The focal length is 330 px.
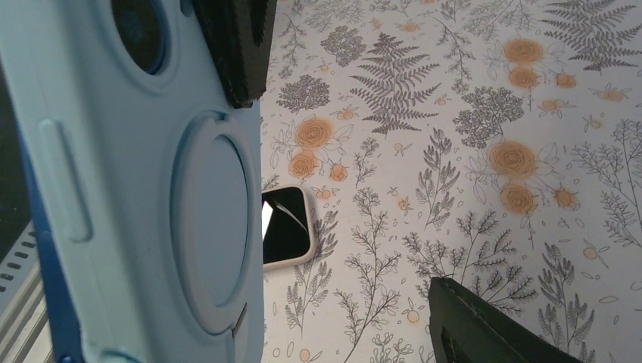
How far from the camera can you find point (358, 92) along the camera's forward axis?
0.37 meters

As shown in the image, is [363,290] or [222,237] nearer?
[222,237]

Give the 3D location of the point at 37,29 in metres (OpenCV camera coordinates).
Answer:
(-0.035, -0.019, 0.040)

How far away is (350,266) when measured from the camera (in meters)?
0.28

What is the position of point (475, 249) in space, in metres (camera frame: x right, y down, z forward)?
(0.127, 0.054, 0.269)

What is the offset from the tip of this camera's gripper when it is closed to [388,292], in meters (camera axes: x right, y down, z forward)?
(0.051, 0.054, 0.168)

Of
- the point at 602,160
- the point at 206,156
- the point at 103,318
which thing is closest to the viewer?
the point at 103,318

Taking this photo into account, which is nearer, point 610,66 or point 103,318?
point 103,318

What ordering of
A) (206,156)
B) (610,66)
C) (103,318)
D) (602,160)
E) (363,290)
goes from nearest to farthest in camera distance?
(103,318), (206,156), (363,290), (602,160), (610,66)

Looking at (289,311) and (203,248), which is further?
(289,311)

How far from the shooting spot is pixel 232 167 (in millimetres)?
87

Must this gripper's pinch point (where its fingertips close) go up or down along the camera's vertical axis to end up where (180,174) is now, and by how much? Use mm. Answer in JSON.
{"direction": "up", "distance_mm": 36}

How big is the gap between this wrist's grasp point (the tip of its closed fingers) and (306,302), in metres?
0.19

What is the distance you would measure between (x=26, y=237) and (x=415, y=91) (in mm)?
442

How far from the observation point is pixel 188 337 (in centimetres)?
6.2

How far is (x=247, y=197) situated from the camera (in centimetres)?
9.9

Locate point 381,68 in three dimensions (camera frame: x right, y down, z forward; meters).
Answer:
(0.070, -0.136, 0.380)

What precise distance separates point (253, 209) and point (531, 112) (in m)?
0.33

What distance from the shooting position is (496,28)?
382mm

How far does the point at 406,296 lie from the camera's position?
0.26 metres

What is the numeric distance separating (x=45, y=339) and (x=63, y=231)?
1.130 ft

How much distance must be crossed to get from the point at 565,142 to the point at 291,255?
27.3 cm

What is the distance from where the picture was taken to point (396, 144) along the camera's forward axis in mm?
328

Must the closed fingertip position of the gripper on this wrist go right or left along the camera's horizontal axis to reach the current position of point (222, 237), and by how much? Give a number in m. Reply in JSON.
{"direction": "left", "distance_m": 0.027}

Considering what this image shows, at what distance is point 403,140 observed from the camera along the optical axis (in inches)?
12.96

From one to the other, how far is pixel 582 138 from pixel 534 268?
0.14 m

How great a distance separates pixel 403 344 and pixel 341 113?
0.23 metres
